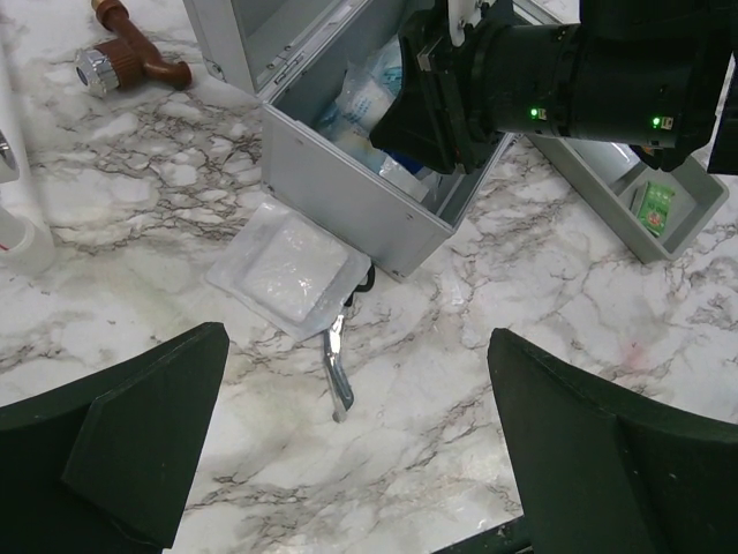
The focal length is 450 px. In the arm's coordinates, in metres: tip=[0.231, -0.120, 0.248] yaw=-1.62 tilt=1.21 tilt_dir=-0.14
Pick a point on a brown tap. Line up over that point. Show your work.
Brown tap: pixel (121, 58)
Where the gripper would land: (296, 397)
Error right in the image ≈ -0.166 m
Error up in the image ≈ 0.276 m
Image right, in the arm's axes = (cos(yaw), sin(yaw)) = (cos(-1.62), sin(-1.62)) = (-0.049, -0.999)
Image up, in the arm's axes = (-sin(yaw), cos(yaw)) = (0.999, -0.049)
Move = error right × image right + error up × image up = -0.166 × (-0.049, -0.999) + 0.276 × (0.999, -0.049) = (0.284, 0.152) m
New position = tip + move = (0.231, -0.120) + (0.284, 0.152) = (0.515, 0.032) m
Length of the move = √(0.284² + 0.152²) = 0.322 m
Lined up already (within 0.02 m)? 0.322 ≥ 0.02, so no
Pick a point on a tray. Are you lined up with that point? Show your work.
Tray: pixel (600, 207)
Where the gripper would land: (296, 397)
Error right in the image ≈ 0.316 m
Error up in the image ≈ 0.204 m
Image right, in the arm's axes = (cos(yaw), sin(yaw)) = (cos(-1.62), sin(-1.62)) = (-0.049, -0.999)
Image up, in the arm's axes = (-sin(yaw), cos(yaw)) = (0.999, -0.049)
Move = error right × image right + error up × image up = 0.316 × (-0.049, -0.999) + 0.204 × (0.999, -0.049) = (0.188, -0.326) m
New position = tip + move = (0.231, -0.120) + (0.188, -0.326) = (0.419, -0.446) m
Length of the move = √(0.188² + (-0.326)²) = 0.376 m
Lined up (within 0.02 m)? 0.376 ≥ 0.02, so no
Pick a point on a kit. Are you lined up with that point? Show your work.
Kit: pixel (345, 196)
Where the gripper would land: (296, 397)
Error right in the image ≈ 0.024 m
Error up in the image ≈ 0.143 m
Image right, in the arm's axes = (cos(yaw), sin(yaw)) = (cos(-1.62), sin(-1.62)) = (-0.049, -0.999)
Image up, in the arm's axes = (-sin(yaw), cos(yaw)) = (0.999, -0.049)
Move = error right × image right + error up × image up = 0.024 × (-0.049, -0.999) + 0.143 × (0.999, -0.049) = (0.142, -0.031) m
New position = tip + move = (0.231, -0.120) + (0.142, -0.031) = (0.373, -0.151) m
Length of the move = √(0.142² + (-0.031)²) = 0.145 m
Lined up (within 0.02 m)? 0.145 ≥ 0.02, so no
